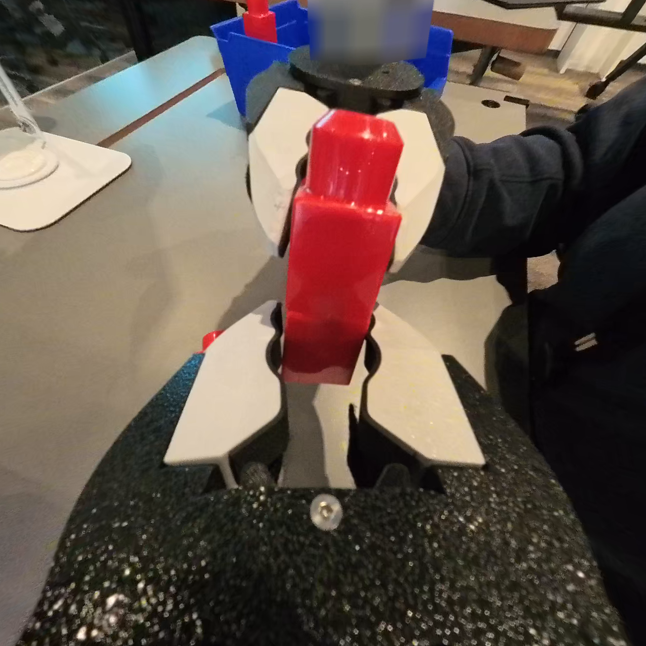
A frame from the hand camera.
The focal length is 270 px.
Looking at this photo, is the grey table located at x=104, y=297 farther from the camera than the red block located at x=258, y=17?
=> nope
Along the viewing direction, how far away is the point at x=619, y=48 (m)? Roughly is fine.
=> Somewhere near 2.36 metres.
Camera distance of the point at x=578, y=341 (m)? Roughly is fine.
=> Looks like 0.19 metres.
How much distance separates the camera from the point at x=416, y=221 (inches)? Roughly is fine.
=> It's about 4 inches away.
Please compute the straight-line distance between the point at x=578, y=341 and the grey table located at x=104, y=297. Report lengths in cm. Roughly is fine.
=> 40 centimetres
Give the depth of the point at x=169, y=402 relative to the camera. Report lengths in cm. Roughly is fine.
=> It's 8 centimetres away.
